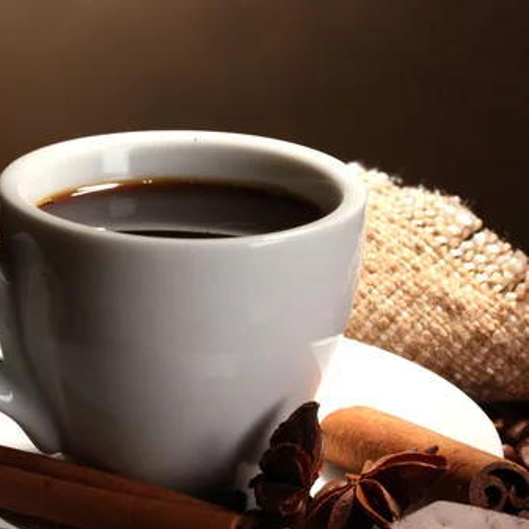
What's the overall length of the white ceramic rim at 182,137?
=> 81 mm
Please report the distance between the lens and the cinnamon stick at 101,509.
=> 461 mm
